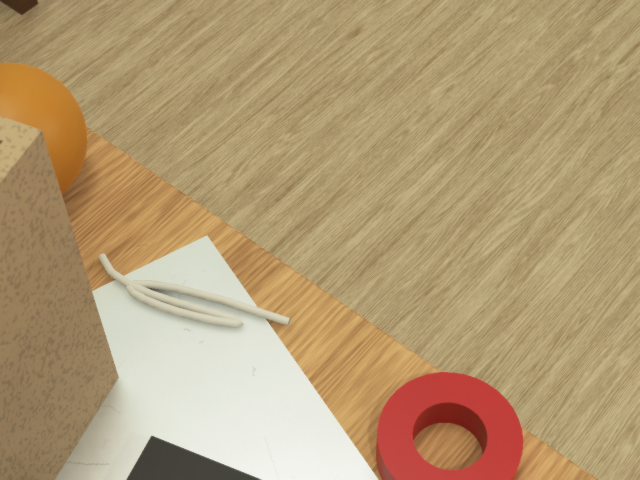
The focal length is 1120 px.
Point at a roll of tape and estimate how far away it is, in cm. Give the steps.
Location: (452, 407)
Opposite edges: (378, 426), (520, 426)
Apparent size = 520 − 378 = 142 px
Actual size ≈ 6.1 cm
Distance = focal length × actual size ÷ apparent size = 1120 × 6.1 ÷ 142 = 48.1 cm
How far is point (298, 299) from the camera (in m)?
0.55
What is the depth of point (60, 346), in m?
0.45
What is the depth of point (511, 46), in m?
1.89
